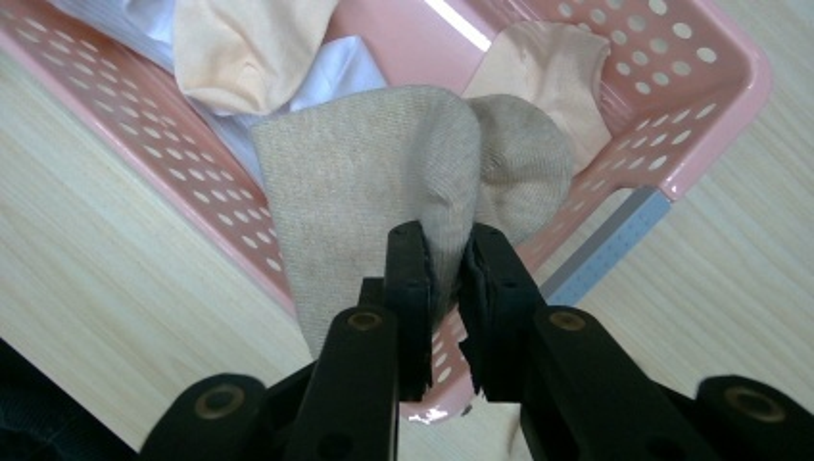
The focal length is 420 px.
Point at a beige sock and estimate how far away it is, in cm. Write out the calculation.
Pixel: (244, 43)
Edges: (175, 57), (311, 57)
Size in pixels = 311 - 175 = 136 px
True size ≈ 7.2 cm
Distance = focal length × true size / size in pixels = 420 × 7.2 / 136 = 22.2 cm
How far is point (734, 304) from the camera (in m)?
0.26
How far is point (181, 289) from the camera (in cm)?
26.6
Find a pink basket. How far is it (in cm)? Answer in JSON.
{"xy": [686, 75], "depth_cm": 19.7}
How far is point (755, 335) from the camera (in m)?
0.26
